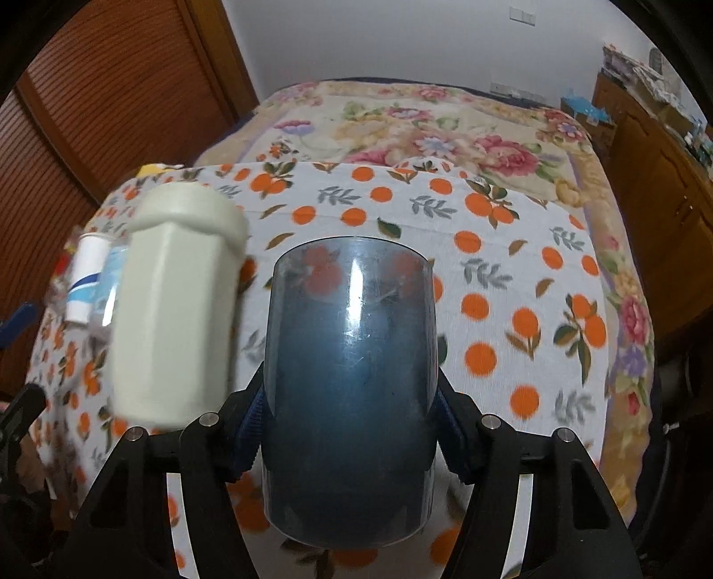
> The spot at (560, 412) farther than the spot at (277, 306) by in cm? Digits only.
3.0
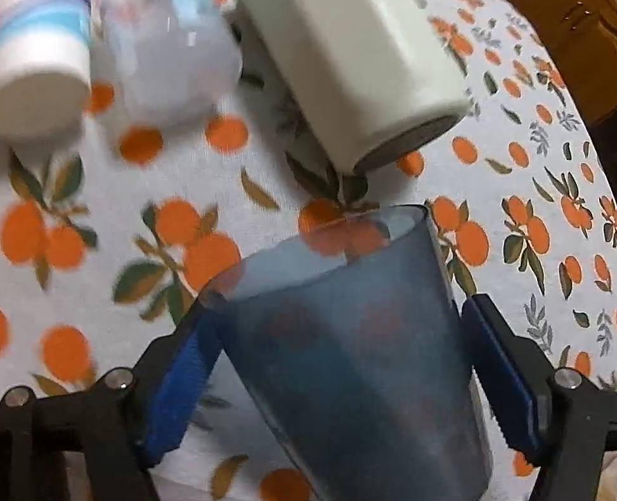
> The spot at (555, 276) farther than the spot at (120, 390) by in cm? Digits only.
14.9
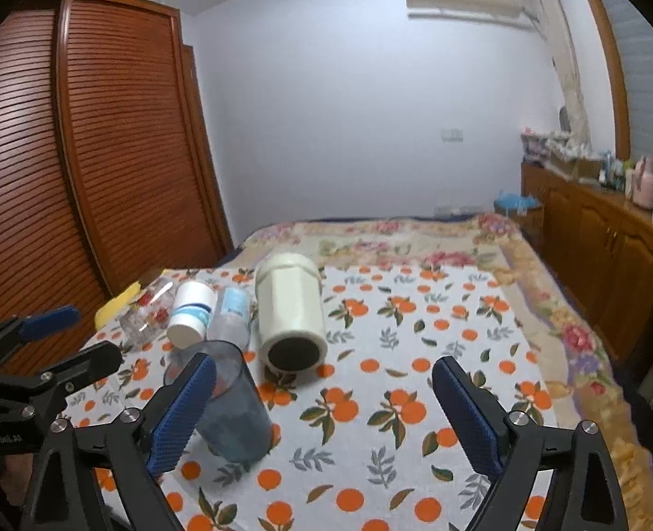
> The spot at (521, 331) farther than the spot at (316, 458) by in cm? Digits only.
8.9
